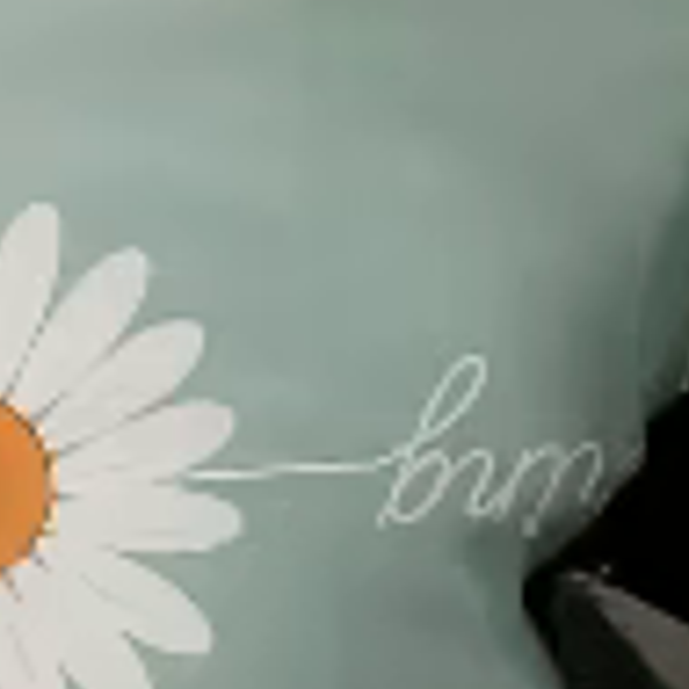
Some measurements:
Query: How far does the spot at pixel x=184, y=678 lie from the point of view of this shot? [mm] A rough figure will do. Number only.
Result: 357
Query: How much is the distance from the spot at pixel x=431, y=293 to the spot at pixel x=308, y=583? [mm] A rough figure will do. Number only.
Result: 70
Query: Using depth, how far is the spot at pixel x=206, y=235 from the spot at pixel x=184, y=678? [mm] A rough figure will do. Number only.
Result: 92
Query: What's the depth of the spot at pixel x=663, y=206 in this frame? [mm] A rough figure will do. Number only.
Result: 416
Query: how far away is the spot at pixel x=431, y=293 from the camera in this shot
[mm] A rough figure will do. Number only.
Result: 388
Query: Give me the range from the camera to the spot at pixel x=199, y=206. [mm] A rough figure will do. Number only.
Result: 365
